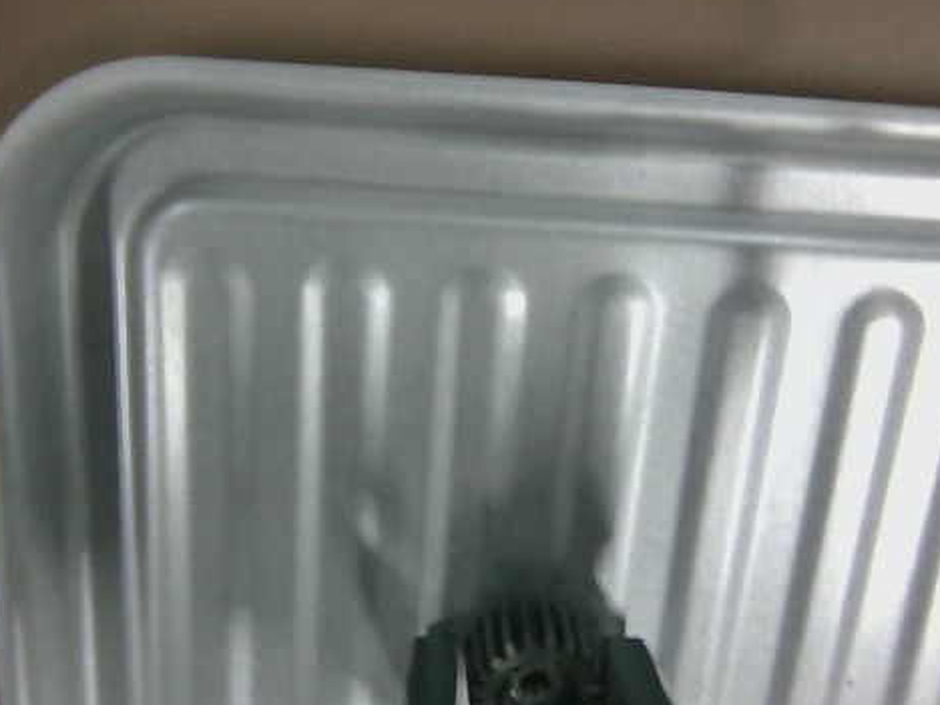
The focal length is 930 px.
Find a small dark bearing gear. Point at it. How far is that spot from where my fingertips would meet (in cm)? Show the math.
Where the fingertips would meet: at (526, 695), depth ≈ 16.0 cm
Small dark bearing gear: at (531, 655), depth ≈ 14.1 cm
Forward = object depth - fingertip depth = 14.1 - 16.0 = -1.9 cm
Right of the fingertips ≈ -0.1 cm
Down from the fingertips ≈ -1.3 cm
Total distance = √(forward² + right² + down²) = √((-1.9)² + (-0.1)² + (-1.3)²) = 2.3 cm
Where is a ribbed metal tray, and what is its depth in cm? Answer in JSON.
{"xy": [344, 350], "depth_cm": 14.2}
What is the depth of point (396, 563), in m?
0.15
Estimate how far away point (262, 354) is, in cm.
14.2
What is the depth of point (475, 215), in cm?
13.7
